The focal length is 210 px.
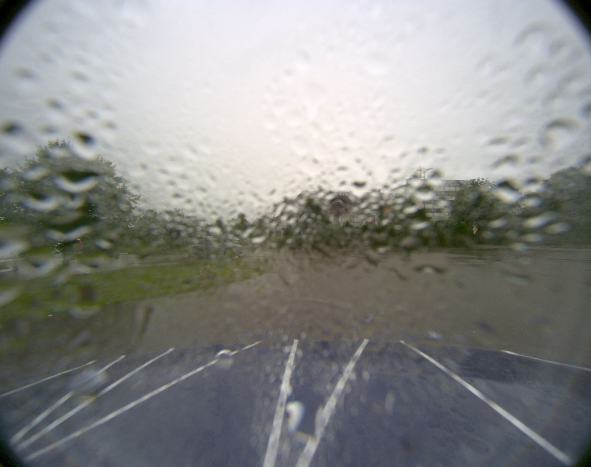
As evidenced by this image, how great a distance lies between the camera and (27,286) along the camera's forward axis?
33.0 feet

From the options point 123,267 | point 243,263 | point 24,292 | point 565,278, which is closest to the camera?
point 565,278

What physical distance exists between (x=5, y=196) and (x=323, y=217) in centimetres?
2674

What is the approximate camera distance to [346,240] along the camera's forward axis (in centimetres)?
2538

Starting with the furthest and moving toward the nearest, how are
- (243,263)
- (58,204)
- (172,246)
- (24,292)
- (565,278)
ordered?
(172,246), (243,263), (24,292), (565,278), (58,204)

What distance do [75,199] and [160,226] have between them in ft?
83.4

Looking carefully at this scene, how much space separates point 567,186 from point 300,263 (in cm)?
4289

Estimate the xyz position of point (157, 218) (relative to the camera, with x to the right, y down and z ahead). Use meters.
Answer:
(-23.39, -2.87, 34.90)

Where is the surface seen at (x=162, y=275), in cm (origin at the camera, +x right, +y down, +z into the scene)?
(-695, 206, 1077)

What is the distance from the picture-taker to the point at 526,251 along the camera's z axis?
2286 cm

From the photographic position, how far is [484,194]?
25577mm

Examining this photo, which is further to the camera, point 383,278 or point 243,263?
point 243,263

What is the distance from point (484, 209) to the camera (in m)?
26.5

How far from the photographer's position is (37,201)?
22.3ft

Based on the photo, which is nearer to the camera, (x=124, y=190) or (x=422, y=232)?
(x=124, y=190)

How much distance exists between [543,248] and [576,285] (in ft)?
83.0

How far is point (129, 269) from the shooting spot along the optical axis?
1325 cm

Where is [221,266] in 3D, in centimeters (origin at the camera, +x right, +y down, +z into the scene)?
(-466, 192, 1294)

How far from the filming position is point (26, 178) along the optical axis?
23.2 feet

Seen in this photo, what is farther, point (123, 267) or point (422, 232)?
point (422, 232)

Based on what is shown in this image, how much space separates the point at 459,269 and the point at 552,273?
118 inches

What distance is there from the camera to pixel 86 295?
5.82m

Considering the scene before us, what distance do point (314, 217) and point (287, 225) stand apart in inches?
488
